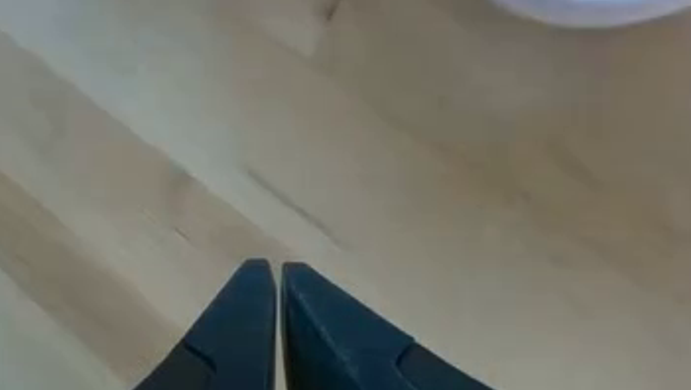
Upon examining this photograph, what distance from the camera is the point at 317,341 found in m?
0.078

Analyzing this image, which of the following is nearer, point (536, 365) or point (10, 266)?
point (536, 365)

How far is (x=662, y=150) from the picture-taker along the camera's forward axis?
0.141m

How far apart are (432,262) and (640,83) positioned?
2.29 inches

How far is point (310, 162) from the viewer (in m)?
0.167

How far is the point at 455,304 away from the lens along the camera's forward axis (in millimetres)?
161

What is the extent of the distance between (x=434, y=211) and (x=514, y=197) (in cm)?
1.8

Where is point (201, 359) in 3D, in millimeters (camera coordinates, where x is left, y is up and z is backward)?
(16, -18, -70)

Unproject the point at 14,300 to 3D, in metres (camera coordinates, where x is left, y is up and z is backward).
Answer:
(0.118, -0.038, -0.213)

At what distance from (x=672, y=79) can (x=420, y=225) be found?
0.059 meters

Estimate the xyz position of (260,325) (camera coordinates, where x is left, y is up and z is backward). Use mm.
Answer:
(11, -16, -79)

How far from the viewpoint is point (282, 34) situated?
0.164 meters

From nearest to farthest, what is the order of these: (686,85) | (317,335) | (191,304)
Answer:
(317,335), (686,85), (191,304)

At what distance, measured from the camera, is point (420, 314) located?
0.537 feet

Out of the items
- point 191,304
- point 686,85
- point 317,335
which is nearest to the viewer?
point 317,335

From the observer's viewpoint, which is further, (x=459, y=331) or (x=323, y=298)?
(x=459, y=331)

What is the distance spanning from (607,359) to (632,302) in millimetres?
14

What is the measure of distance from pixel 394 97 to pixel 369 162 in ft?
0.056

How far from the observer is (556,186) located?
14.9 cm

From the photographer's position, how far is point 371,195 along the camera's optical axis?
0.535 feet

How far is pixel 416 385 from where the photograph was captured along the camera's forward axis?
67 millimetres

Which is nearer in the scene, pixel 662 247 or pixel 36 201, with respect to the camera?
pixel 662 247

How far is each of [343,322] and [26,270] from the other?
0.552ft
